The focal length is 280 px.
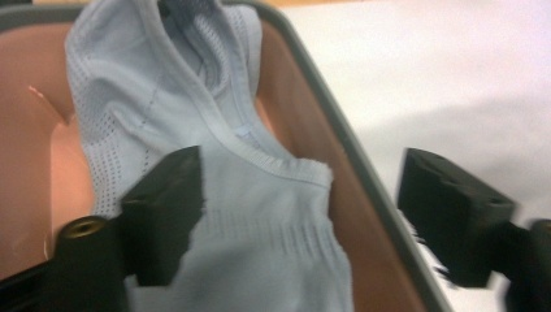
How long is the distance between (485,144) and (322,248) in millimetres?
255

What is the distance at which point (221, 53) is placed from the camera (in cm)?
19.7

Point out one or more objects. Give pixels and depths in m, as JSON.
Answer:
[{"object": "garment", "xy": [260, 215], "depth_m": 0.156}]

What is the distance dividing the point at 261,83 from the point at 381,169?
133 mm

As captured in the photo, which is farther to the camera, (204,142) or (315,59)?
(315,59)

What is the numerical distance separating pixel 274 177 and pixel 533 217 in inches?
10.23

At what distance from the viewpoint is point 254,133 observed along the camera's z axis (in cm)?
21.4

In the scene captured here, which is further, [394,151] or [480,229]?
[394,151]

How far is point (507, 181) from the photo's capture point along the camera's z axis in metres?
0.28

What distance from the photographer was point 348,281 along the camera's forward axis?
0.13 metres

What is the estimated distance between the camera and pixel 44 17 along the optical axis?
0.17m

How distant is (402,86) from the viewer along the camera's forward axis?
1.047 ft

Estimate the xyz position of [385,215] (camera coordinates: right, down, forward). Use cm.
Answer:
(5.6, 3.0, 14.4)

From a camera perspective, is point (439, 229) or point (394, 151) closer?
point (439, 229)

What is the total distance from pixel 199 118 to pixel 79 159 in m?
0.10

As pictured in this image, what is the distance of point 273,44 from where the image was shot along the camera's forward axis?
216 mm

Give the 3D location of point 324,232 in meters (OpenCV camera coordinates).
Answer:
(0.026, 0.040, 0.149)

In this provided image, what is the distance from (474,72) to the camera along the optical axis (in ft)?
1.17
